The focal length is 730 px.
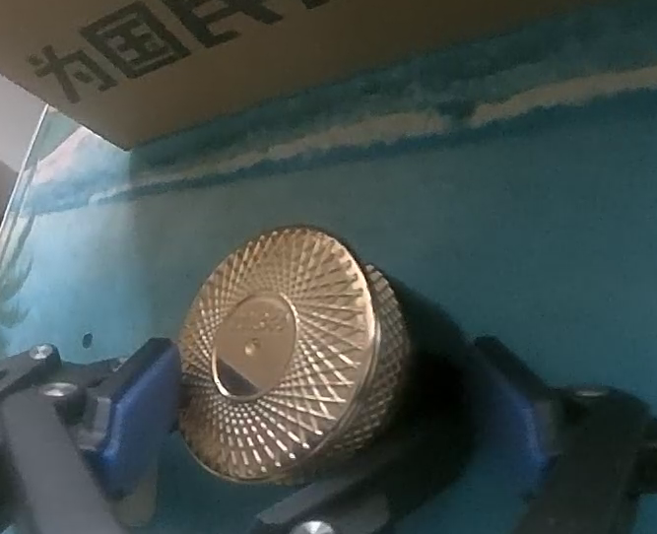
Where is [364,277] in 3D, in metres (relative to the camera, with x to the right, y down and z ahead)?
(0.006, 0.002, 0.129)

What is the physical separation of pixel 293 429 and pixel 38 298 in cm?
23.2

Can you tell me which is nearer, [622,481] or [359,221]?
[622,481]

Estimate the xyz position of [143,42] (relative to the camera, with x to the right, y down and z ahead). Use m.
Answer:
(-0.062, -0.073, 0.227)

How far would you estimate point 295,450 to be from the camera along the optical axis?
12.4 centimetres

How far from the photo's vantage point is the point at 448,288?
0.615 feet

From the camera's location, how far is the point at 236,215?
0.822ft

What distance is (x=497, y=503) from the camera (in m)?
0.142

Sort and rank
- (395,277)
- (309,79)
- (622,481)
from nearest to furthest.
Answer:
(622,481)
(395,277)
(309,79)

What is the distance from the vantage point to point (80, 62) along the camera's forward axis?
0.801ft

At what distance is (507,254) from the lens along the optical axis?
18.0cm

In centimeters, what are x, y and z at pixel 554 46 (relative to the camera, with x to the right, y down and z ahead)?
(6.4, -6.1, 19.2)

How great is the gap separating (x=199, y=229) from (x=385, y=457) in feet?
0.507

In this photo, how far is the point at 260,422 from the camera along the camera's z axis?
13.0 centimetres

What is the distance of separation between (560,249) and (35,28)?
7.20 inches

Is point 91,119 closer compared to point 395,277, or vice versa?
point 395,277

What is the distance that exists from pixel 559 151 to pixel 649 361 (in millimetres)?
62

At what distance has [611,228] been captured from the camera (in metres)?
0.165

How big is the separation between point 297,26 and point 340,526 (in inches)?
5.85

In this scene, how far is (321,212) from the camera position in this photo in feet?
0.742

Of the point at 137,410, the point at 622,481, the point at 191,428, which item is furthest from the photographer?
the point at 191,428

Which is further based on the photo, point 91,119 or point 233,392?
point 91,119
